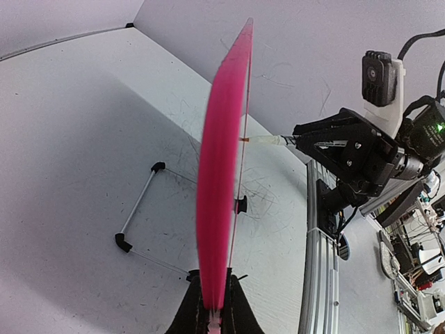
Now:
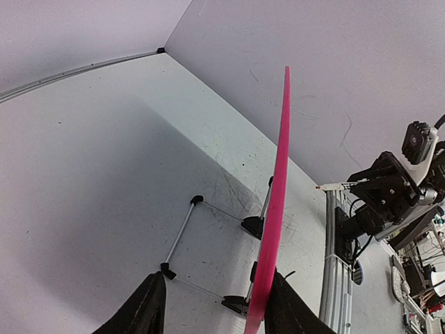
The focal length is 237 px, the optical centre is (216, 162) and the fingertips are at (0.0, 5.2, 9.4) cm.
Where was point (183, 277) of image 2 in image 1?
[141, 250]
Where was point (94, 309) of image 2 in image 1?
[41, 286]
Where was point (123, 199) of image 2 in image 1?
[77, 167]
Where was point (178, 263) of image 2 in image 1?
[135, 234]
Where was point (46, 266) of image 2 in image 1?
out of view
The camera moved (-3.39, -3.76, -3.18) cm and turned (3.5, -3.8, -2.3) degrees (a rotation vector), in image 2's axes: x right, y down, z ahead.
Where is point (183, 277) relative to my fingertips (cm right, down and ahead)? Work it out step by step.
In image 1: (141, 250)
Lens distortion: too large to triangulate
Depth by eye ≈ 30.1 cm
Right of the camera ≈ -4.6 cm
Down from the camera ≈ 16.0 cm
From the fingertips = (right, down, depth) − fingertips = (-4.6, 16.0, 30.1) − (0.0, 5.2, 9.4) = (-4.6, 10.8, 20.7) cm
Between the fingers? no
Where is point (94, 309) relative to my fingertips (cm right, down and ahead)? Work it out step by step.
In image 1: (41, 286)
Lens distortion: too large to triangulate
Depth by eye ≈ 20.9 cm
Right of the camera ≈ -13.8 cm
Down from the camera ≈ 16.7 cm
From the fingertips = (right, down, depth) − fingertips = (-13.8, 16.7, 20.9) − (0.0, 5.2, 9.4) = (-13.8, 11.5, 11.5) cm
Between the fingers? no
